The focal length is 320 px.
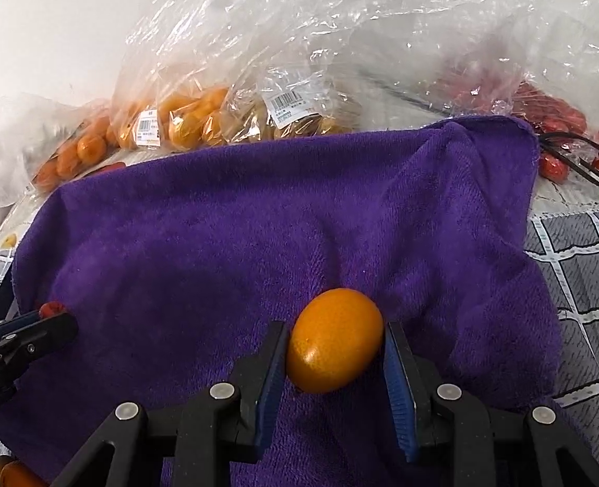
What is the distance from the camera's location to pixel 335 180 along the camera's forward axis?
0.19 metres

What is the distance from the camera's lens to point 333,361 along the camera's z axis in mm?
100

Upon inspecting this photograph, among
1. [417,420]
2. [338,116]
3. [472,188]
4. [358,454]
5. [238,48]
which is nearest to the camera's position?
[417,420]

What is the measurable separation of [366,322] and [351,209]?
85 millimetres

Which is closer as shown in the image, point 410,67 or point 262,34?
point 410,67

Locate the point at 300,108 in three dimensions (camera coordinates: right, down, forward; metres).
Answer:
(-0.001, -0.101, 0.228)

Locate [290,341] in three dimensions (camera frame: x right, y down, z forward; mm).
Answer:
(-4, 34, 109)

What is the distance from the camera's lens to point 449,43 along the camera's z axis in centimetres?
15.3

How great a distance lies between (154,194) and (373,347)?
0.629 ft

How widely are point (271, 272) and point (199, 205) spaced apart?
8.4 cm

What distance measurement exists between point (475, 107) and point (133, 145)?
33.8cm

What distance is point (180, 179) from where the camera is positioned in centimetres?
21.4

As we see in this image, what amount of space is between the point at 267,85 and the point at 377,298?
187 mm

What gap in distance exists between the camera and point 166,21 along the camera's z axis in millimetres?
239

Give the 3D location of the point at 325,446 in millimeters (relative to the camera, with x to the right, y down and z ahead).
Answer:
(8, 76, 104)

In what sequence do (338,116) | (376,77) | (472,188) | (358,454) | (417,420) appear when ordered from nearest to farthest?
(417,420) → (358,454) → (472,188) → (376,77) → (338,116)

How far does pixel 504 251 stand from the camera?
0.335ft

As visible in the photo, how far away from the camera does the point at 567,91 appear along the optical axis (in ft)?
0.60

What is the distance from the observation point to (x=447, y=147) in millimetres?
155

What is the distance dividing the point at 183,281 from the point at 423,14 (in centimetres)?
21.0

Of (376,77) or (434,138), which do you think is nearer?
(434,138)

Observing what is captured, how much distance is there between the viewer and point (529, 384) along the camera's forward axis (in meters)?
0.07
